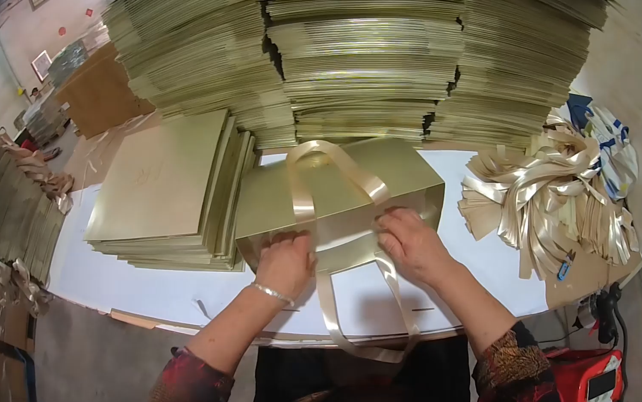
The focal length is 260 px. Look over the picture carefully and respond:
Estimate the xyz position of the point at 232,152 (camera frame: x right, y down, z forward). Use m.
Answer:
(-0.186, -0.101, 0.522)

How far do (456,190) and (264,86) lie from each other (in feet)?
1.46

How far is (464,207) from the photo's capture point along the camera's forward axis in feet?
1.57

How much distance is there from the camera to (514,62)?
13.69 inches

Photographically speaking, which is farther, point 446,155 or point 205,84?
point 446,155

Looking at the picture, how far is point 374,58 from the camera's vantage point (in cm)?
37.9

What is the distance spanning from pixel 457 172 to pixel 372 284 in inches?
12.17

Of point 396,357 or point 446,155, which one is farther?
point 446,155

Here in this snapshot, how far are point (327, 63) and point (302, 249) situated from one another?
0.999 ft

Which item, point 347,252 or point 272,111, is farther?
point 272,111

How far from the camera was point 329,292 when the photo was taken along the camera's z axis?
0.41 m

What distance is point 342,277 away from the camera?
0.44 meters

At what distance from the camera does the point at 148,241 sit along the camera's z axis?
0.35 metres

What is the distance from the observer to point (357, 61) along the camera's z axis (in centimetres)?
38.8

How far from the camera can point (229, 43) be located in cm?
34.8

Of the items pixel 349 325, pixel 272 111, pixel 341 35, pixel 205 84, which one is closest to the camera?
pixel 341 35

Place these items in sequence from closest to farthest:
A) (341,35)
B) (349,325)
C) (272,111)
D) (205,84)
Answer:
(341,35)
(349,325)
(205,84)
(272,111)

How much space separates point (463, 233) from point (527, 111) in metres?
0.34

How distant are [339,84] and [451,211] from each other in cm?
32.9

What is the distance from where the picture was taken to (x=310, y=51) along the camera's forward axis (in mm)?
381

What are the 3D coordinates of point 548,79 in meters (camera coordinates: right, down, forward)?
(0.466, -0.262, 0.345)

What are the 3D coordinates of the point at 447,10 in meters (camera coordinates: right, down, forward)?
(0.193, -0.303, 0.295)

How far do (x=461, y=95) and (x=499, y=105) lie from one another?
110 mm
